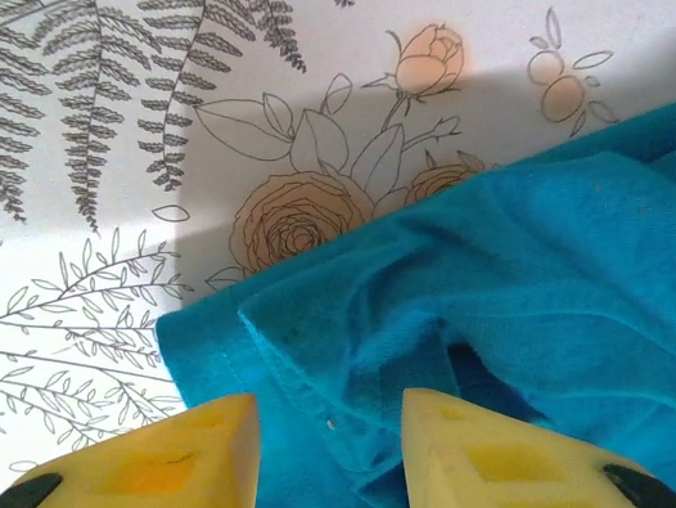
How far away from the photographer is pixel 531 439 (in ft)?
0.239

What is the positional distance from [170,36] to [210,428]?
9.0cm

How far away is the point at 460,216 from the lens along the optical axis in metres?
0.114

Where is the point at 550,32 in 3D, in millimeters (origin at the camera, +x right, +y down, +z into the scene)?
(56, -58, 130)

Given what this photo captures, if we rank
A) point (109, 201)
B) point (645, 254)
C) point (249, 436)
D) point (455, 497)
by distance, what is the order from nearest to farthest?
point (455, 497), point (249, 436), point (645, 254), point (109, 201)

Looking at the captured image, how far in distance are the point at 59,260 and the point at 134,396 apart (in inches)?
1.77

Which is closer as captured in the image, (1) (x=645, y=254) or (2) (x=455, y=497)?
(2) (x=455, y=497)

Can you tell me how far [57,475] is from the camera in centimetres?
6.5

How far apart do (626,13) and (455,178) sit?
62 millimetres

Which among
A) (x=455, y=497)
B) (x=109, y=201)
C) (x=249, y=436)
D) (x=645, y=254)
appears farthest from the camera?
(x=109, y=201)

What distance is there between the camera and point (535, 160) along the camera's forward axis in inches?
5.36

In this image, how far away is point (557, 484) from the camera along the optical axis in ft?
0.205

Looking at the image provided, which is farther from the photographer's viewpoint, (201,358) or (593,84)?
(593,84)

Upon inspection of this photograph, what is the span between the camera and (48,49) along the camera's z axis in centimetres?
11.3

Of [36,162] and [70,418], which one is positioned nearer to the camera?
[36,162]

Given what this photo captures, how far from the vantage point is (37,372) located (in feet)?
0.452

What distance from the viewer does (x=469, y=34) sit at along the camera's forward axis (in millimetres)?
127

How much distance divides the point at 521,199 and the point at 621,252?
0.075 ft

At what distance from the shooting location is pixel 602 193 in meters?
0.107

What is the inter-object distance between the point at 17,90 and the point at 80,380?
79 mm

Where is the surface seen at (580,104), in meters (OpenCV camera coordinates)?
(0.066, -0.041, 0.137)

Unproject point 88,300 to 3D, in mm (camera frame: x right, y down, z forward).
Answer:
(-68, 13, 134)

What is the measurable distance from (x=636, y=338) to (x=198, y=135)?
111 mm
